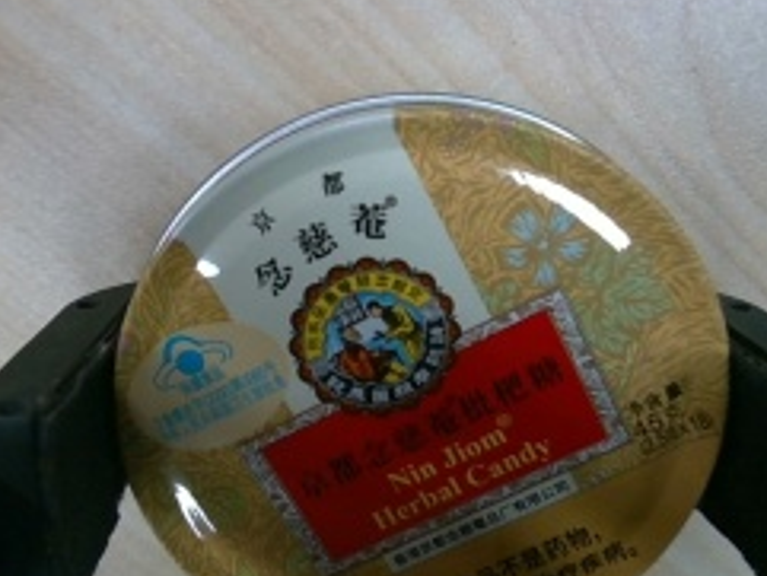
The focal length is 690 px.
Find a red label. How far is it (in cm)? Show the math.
Position in the image: (377, 472)
Edge pixels: (299, 510), (577, 375)
Span in pixels = √((577 − 299)² + (510 − 375)²) = 309 px
Actual span ≈ 3.1 cm
Distance from the camera = focal length × actual span ÷ span in pixels = 690 × 3.1 ÷ 309 = 6.9 cm
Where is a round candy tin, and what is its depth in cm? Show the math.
Position in the image: (421, 386)
Edge pixels: (119, 377), (724, 377)
Span in pixels = 724 − 119 = 605 px
Actual span ≈ 6.2 cm
Distance from the camera = focal length × actual span ÷ span in pixels = 690 × 6.2 ÷ 605 = 7.1 cm
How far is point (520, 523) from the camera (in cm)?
7.2
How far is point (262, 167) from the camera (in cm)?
6.5
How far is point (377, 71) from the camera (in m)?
0.092
